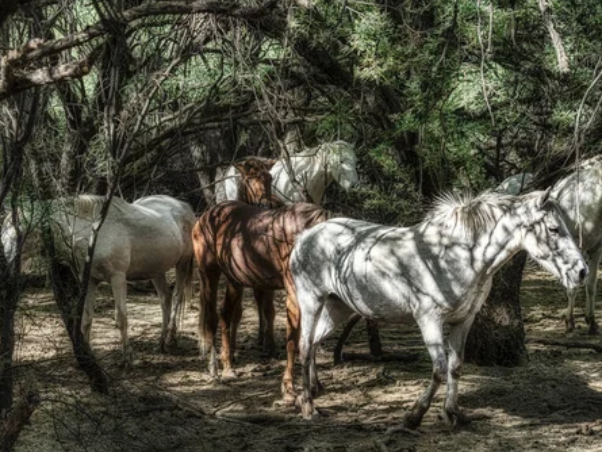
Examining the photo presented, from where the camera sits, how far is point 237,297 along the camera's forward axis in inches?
372

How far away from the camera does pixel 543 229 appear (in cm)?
696

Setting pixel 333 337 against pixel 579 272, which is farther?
pixel 333 337

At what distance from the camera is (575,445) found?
6.87 metres

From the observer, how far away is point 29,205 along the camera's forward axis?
8.48 meters

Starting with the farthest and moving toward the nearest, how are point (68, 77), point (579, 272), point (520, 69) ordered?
1. point (520, 69)
2. point (579, 272)
3. point (68, 77)

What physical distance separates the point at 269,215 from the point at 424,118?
1.91 m

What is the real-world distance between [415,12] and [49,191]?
367 centimetres

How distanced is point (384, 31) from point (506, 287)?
2.68 metres

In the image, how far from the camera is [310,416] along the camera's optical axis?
775 centimetres

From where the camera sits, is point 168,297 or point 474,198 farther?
point 168,297

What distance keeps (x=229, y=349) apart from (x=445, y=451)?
2.95m

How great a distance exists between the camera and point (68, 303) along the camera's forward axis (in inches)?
318

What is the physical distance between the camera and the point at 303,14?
7799mm

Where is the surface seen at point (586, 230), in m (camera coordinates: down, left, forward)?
(0.05, -2.93, 10.38)

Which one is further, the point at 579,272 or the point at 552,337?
the point at 552,337

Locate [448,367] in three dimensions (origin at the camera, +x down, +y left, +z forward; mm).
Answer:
(1023, -1067, 7337)

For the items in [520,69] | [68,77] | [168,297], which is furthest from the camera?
[168,297]

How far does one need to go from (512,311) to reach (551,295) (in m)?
3.62

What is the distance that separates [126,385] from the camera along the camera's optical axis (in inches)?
351

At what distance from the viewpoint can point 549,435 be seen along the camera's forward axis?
23.5 ft

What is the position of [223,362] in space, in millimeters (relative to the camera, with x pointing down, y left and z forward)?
(1233, 699, 9263)

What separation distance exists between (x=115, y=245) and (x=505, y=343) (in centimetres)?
362
